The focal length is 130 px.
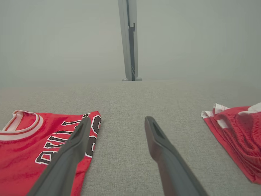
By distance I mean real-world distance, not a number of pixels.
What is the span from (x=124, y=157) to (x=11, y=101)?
444 millimetres

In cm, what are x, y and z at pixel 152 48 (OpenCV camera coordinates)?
(9.8, -23.2, 64.3)

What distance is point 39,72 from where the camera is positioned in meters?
0.712

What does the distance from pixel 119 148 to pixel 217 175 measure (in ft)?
0.486

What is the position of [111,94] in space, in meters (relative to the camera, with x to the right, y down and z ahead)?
(-0.056, -0.010, 0.389)

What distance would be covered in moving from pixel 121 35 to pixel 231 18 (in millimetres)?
441

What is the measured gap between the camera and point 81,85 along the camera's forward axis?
1.532ft

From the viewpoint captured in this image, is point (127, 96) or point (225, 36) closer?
point (127, 96)

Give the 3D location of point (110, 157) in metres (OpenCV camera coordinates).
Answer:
(-0.035, 0.100, 0.221)

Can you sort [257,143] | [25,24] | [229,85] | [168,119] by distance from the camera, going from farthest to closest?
[25,24] > [229,85] > [168,119] > [257,143]

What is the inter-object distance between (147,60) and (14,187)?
2.128 ft

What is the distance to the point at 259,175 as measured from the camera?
18.6cm

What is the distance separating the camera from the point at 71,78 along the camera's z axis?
2.425 feet

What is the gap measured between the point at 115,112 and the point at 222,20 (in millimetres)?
583

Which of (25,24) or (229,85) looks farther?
(25,24)

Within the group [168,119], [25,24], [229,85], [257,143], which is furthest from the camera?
[25,24]

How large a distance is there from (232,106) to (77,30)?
0.640 metres

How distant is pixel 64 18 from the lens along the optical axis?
563 mm

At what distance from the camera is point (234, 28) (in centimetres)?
57.2

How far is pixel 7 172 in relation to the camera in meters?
0.170

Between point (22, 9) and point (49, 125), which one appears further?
point (22, 9)

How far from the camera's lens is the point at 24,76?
72.4 centimetres

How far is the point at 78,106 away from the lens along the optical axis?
34.3 centimetres
